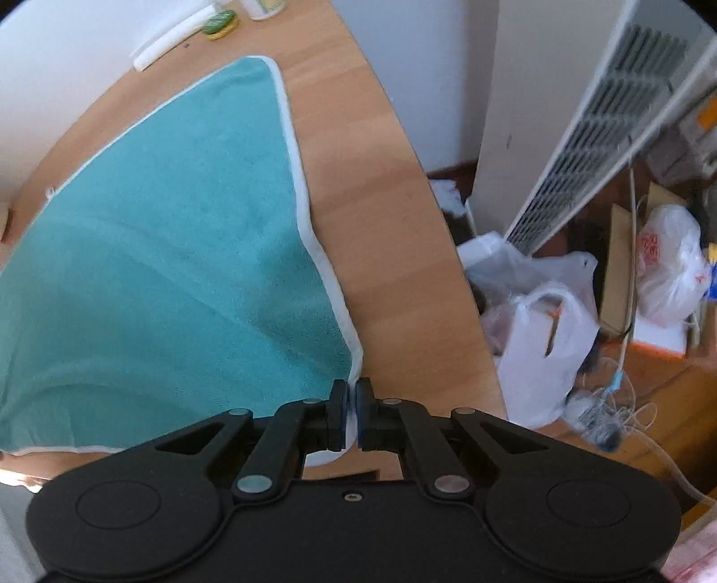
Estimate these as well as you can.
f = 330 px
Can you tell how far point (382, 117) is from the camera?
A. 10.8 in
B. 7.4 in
B

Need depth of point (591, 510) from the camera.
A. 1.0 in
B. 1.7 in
B

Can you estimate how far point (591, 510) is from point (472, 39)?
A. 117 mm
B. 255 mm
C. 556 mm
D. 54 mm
C

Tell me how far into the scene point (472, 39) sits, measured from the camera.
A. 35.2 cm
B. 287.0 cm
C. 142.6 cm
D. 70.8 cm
A

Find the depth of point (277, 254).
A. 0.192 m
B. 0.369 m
A

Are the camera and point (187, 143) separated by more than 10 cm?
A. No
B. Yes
B

